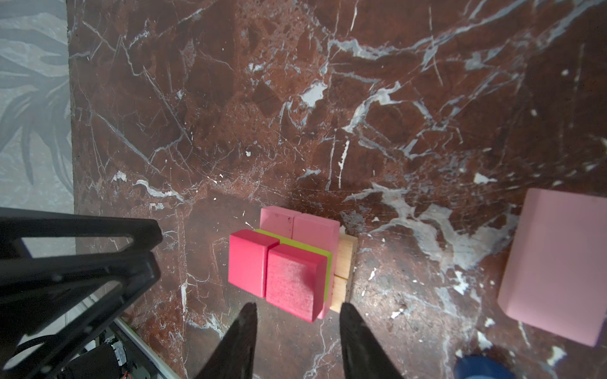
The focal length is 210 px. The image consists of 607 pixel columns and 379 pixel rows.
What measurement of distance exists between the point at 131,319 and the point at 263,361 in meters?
0.280

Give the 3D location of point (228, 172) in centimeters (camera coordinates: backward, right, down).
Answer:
(-21.8, -6.9, -1.8)

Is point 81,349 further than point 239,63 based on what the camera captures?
No

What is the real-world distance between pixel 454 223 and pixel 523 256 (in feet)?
0.101

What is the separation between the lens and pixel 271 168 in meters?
0.190

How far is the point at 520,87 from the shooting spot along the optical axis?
4.28 inches

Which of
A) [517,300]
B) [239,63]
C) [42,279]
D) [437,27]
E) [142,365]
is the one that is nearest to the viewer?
[42,279]

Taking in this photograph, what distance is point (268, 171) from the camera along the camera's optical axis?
0.630 feet

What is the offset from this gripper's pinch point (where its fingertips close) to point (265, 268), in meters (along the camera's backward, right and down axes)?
(-0.029, -0.017, -0.009)

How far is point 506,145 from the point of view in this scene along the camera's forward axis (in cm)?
11.3

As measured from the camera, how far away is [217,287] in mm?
237

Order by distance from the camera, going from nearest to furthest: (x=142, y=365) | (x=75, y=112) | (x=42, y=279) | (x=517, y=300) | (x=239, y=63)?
(x=42, y=279) < (x=517, y=300) < (x=239, y=63) < (x=142, y=365) < (x=75, y=112)

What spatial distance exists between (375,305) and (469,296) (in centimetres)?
5.6

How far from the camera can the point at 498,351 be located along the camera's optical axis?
4.70 inches

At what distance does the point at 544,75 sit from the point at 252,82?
18.9 centimetres

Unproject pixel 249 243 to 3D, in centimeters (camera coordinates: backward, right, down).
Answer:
(-12.8, -2.8, 2.9)

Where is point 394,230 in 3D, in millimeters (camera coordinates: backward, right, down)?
(-143, 66, 25)

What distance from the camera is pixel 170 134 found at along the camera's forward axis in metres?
0.263

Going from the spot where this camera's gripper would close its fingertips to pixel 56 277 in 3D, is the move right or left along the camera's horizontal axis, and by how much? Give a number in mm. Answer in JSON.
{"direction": "left", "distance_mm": 91}

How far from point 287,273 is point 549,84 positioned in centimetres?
15.6

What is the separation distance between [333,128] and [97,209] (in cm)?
46.2

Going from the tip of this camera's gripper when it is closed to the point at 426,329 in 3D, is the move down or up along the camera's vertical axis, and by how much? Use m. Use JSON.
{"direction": "down", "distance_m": 0.033}

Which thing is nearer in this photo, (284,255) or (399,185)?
(284,255)

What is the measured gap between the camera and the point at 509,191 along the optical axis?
11.3 centimetres

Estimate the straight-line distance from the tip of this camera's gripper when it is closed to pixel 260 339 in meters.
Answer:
0.148

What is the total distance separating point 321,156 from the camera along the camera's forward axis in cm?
16.5

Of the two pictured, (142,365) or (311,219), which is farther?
(142,365)
